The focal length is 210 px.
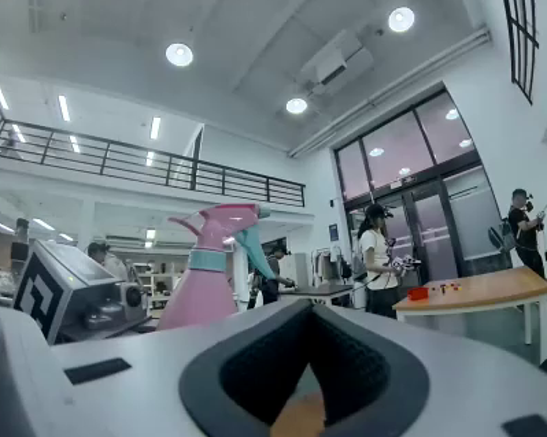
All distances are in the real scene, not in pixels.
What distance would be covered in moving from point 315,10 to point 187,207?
12.721ft

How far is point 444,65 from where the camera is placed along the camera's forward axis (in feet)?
7.78

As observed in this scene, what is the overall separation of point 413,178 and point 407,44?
2.65 m

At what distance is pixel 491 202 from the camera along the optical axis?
2.15 metres

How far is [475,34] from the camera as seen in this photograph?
1.63 meters

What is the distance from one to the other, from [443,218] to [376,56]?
330.9cm

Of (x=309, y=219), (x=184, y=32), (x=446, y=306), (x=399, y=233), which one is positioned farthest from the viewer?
(x=309, y=219)

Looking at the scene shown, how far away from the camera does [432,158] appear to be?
2.96m

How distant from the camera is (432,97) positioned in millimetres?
2841

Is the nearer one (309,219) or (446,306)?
(446,306)

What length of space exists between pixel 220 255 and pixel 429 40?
4.79m

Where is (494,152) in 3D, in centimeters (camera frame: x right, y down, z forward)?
(326.3, -93.9, 192.5)

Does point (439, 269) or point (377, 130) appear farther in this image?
point (377, 130)

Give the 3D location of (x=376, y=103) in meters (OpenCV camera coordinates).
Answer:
(2.038, -2.362, 3.481)

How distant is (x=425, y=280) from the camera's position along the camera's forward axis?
304.5 centimetres

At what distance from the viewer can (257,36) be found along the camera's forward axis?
2.72 meters

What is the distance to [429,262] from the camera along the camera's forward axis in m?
3.01

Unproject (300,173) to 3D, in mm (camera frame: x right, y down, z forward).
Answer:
(716, -1217, 5428)

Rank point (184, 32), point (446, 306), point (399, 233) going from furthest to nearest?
point (399, 233)
point (184, 32)
point (446, 306)

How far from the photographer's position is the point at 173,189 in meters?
3.33

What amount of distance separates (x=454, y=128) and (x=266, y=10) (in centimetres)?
376.2

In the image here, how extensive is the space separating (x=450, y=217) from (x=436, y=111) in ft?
6.71

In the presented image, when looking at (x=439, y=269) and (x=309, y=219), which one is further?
(x=309, y=219)
